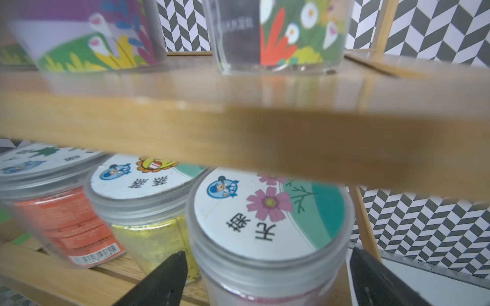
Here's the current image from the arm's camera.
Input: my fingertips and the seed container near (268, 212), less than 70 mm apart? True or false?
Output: true
